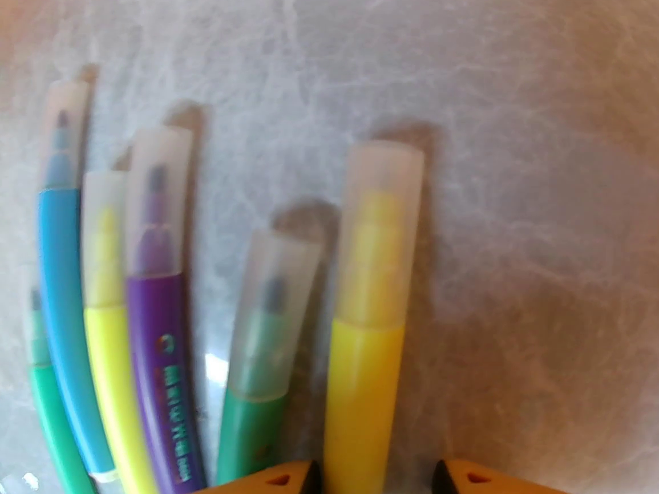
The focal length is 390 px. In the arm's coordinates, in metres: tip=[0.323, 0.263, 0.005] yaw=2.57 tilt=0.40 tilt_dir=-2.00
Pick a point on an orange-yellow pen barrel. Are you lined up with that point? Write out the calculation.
Orange-yellow pen barrel: at (362, 393)
Spot straight below the gripper: (376, 463)
Error right in the image ≈ -0.003 m
Error up in the image ≈ 0.024 m
Image right, in the arm's axes = (cos(yaw), sin(yaw)) = (cos(2.57), sin(2.57)) = (-0.841, 0.541)
Image up, in the arm's axes = (-sin(yaw), cos(yaw)) = (-0.541, -0.841)
Move = error right × image right + error up × image up = -0.003 × (-0.841, 0.541) + 0.024 × (-0.541, -0.841) = (-0.010, -0.022) m
New position = tip + move = (0.323, 0.263) + (-0.010, -0.022) = (0.313, 0.241) m
Distance to move = √((-0.010)² + (-0.022)²) = 0.024 m
Lined up (within 0.02 m)? 0.024 ≥ 0.02, so no
